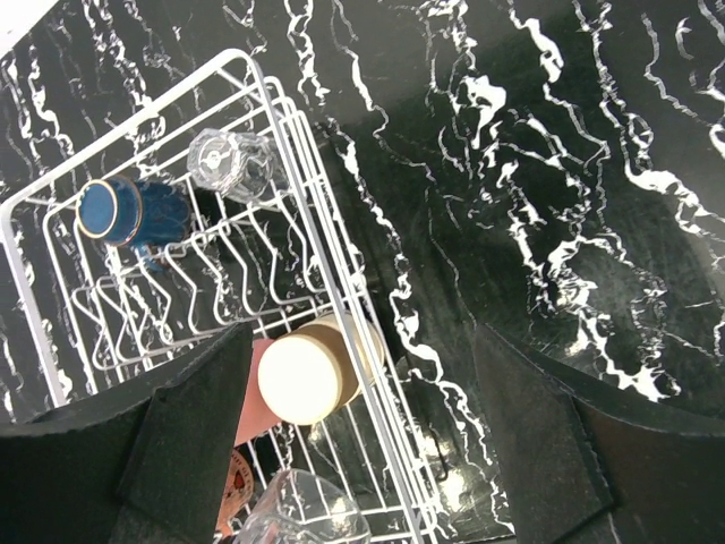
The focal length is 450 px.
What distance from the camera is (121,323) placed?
1.722ft

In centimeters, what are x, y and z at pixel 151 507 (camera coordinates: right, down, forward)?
(-4.0, 4.2, 8.1)

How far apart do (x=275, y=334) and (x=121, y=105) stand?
0.317 metres

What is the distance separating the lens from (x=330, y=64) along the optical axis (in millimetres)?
401

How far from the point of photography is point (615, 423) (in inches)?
2.64

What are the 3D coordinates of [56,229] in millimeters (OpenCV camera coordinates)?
(-392, -60, 553)

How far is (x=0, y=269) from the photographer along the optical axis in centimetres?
59.8

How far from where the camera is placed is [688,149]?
309mm

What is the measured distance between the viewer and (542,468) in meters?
0.092

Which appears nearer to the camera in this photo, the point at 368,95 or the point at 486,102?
the point at 486,102

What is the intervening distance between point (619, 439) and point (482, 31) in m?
0.367

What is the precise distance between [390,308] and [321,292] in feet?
0.229

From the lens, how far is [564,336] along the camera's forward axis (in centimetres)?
34.9

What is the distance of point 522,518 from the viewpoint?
0.105 m

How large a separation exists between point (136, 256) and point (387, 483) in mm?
370

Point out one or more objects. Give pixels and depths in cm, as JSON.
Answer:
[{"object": "dark blue cup", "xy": [119, 212], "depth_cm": 37.1}]

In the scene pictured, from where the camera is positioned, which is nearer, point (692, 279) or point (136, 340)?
point (692, 279)

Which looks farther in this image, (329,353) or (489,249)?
(489,249)
